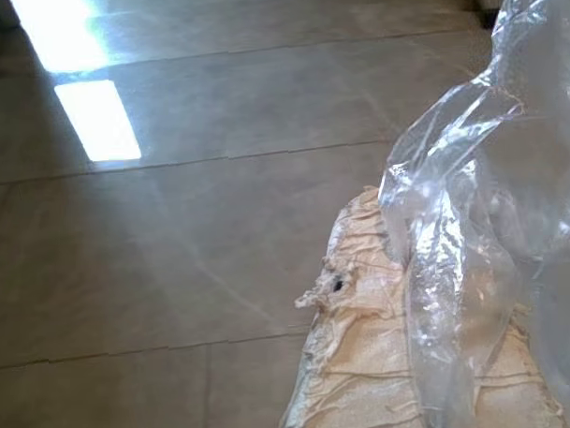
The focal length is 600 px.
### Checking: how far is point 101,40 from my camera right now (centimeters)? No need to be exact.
154 cm

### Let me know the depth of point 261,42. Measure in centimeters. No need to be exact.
145 cm

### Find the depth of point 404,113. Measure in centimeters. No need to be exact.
119 cm

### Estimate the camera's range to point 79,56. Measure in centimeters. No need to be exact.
150 cm

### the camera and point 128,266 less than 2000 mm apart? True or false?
true

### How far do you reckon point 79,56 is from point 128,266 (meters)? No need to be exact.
0.70 m

